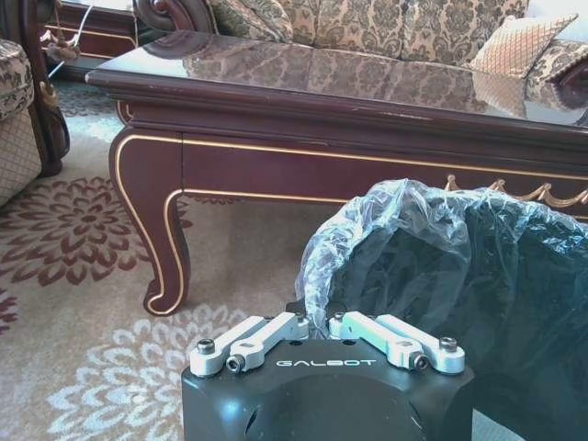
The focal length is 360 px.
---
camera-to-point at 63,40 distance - 1.233 m.
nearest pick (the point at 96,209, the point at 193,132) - The point at 193,132.
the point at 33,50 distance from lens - 1.002 m.
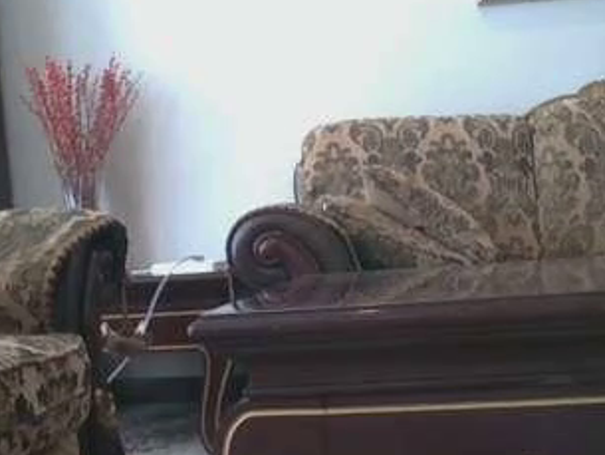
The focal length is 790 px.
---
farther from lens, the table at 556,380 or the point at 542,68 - The point at 542,68.
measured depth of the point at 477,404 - 0.732 m.
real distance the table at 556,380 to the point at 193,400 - 2.195 m.
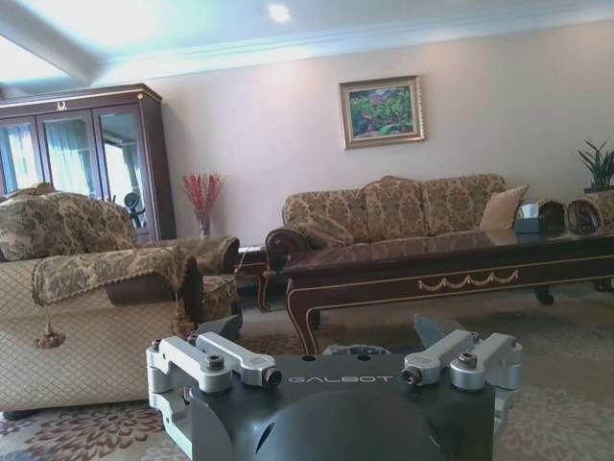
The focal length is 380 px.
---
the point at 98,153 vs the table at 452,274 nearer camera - The table at 452,274.
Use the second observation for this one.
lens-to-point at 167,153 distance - 2.864 m.
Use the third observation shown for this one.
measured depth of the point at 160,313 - 1.477 m.
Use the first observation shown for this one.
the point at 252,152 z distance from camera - 0.607 m.
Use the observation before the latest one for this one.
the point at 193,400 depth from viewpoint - 2.770 m.
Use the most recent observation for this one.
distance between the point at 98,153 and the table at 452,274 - 3.140 m.
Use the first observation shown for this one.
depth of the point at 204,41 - 0.937 m.
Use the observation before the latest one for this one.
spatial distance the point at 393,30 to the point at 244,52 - 0.528 m.
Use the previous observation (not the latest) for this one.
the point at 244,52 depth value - 2.841 m.
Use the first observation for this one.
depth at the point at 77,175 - 1.258 m.
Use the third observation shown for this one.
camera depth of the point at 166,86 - 3.688 m.
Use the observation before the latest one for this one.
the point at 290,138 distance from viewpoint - 2.815 m.
